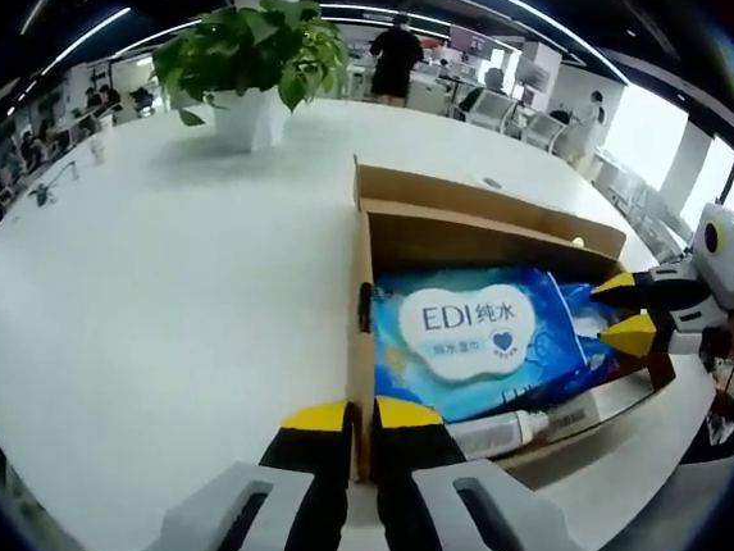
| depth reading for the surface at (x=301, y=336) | 8.1 in |
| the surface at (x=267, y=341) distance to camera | 7.8 in |
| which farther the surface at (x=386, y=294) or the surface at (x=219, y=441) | the surface at (x=386, y=294) |
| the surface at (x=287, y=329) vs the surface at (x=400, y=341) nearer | the surface at (x=400, y=341) |
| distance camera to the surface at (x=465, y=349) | 6.9 in |
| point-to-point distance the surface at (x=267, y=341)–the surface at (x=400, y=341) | 4.0 in |
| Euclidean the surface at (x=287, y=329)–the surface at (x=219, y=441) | 4.1 in |
